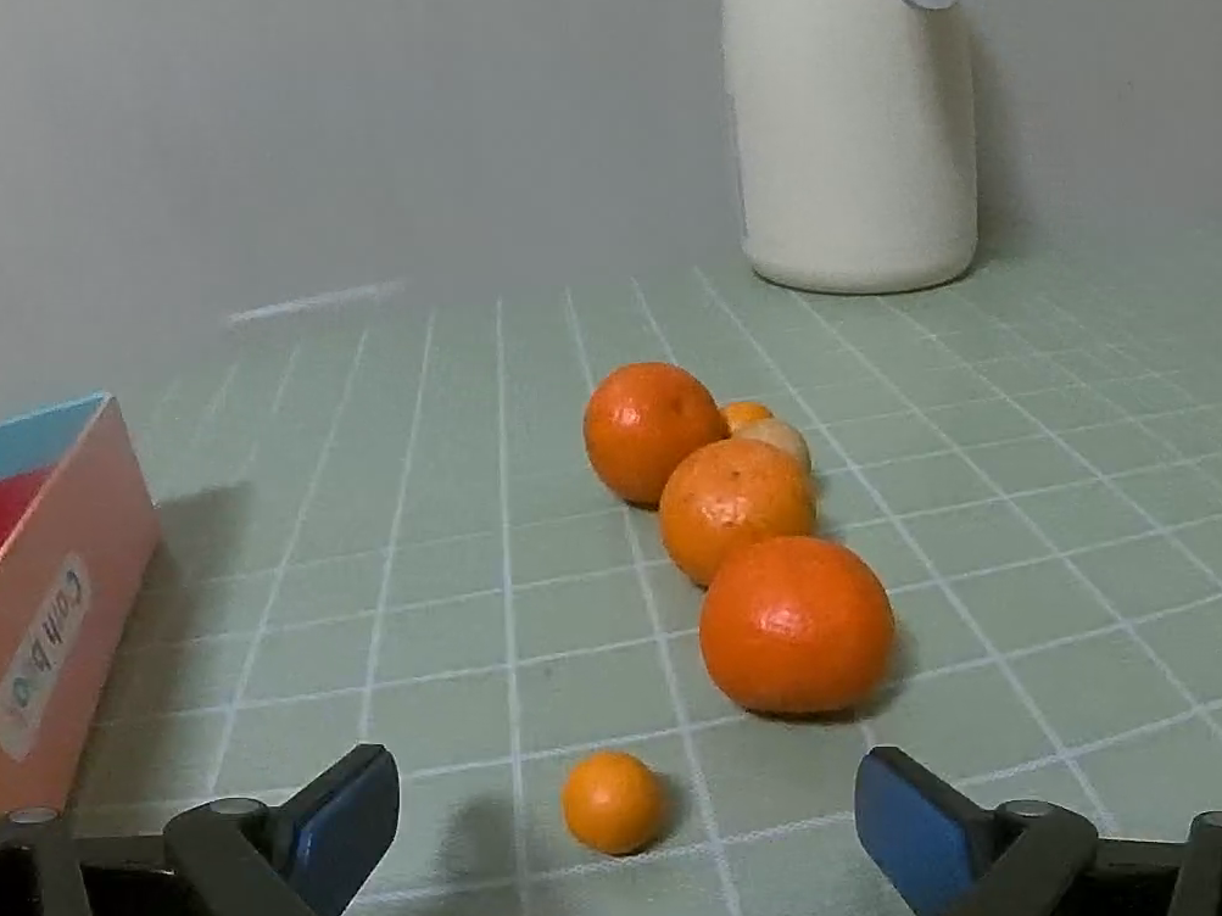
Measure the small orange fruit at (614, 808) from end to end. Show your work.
True size ≈ 2.0 cm
Endpoints: (593, 852), (639, 759)
Size in pixels = √((639 - 593)² + (852 - 759)²) = 104 px
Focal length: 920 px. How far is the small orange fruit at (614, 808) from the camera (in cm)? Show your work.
Distance = focal length · true size / size in pixels = 920 · 2.0 / 104 = 17.7 cm
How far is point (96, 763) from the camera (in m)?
0.209
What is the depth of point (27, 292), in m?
0.518
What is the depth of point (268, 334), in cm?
55.5
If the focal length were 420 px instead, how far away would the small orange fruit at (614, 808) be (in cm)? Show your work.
Distance = focal length · true size / size in pixels = 420 · 2.0 / 104 = 8.1 cm
